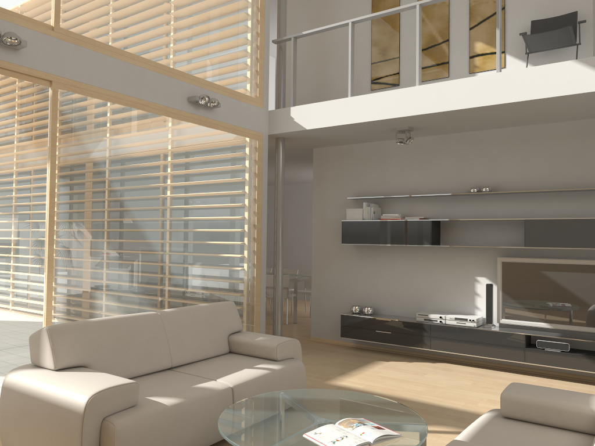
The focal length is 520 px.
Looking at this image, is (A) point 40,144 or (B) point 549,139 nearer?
(A) point 40,144

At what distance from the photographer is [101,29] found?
14.7 ft

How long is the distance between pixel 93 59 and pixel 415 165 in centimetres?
386

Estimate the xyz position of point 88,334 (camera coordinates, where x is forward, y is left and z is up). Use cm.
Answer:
(342, 139, -74)

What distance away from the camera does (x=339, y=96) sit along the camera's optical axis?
23.3 ft

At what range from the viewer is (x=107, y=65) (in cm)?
451

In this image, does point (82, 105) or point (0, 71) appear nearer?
point (0, 71)

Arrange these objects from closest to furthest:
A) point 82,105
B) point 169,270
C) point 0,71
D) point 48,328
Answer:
point 48,328 → point 0,71 → point 82,105 → point 169,270

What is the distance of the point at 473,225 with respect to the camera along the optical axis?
6.00m

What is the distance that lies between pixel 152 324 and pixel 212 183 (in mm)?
2104

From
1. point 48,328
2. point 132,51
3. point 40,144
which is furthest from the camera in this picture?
point 132,51

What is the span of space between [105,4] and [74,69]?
2.33ft

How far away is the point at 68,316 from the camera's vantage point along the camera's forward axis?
4.20m

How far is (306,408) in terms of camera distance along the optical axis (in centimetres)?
318

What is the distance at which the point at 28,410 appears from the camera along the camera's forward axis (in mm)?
3041

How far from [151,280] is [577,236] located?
13.8 feet

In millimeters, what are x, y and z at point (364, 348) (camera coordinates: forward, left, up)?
(6715, -867, -1632)

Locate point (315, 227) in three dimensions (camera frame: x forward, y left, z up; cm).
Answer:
(724, -26, -7)

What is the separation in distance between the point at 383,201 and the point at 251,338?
303cm

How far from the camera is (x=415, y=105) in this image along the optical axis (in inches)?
208

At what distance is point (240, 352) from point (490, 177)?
11.5 ft

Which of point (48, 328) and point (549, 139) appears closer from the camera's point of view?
point (48, 328)

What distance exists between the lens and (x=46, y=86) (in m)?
4.09
